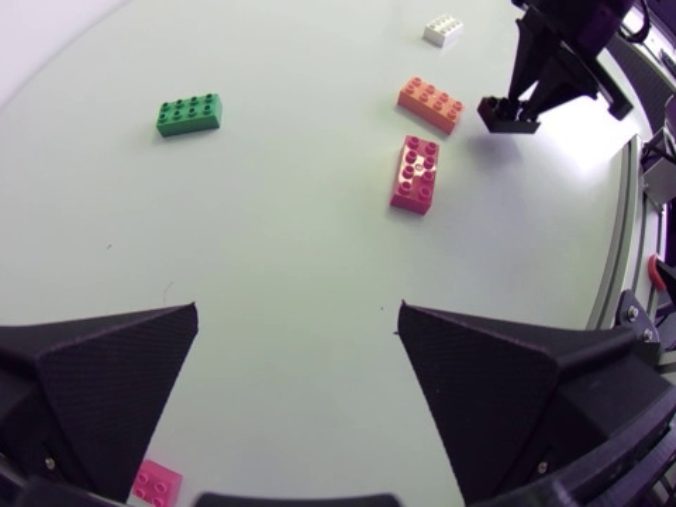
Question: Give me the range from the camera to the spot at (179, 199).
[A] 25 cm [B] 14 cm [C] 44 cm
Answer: A

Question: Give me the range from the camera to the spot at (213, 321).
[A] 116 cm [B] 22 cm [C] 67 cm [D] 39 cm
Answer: B

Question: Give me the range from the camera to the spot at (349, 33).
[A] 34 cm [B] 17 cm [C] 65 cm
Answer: A

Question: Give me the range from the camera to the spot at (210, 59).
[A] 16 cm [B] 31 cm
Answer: B

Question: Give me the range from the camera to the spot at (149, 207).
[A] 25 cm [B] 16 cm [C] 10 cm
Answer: A

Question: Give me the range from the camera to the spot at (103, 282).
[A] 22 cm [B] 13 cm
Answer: A

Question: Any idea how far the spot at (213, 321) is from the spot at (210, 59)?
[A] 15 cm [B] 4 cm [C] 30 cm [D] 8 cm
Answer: C

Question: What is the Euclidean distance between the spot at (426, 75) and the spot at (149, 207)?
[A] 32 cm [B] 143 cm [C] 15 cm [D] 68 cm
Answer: A

